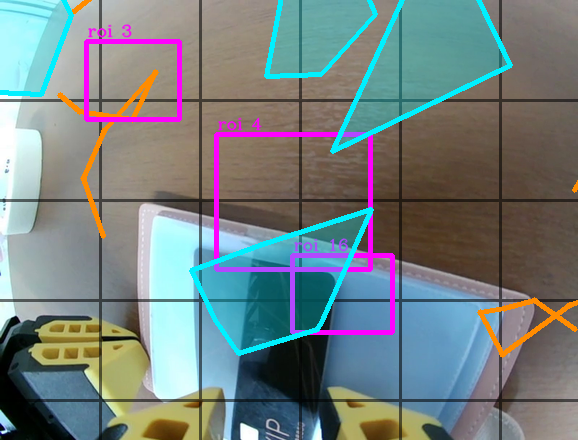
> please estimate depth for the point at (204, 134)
11.8 cm
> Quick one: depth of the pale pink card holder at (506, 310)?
7.3 cm
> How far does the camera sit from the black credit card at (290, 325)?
9.8 cm
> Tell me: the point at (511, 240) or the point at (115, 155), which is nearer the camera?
the point at (511, 240)
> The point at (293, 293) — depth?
9.7 cm
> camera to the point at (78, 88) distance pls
17.4 cm
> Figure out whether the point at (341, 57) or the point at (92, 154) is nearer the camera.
the point at (341, 57)
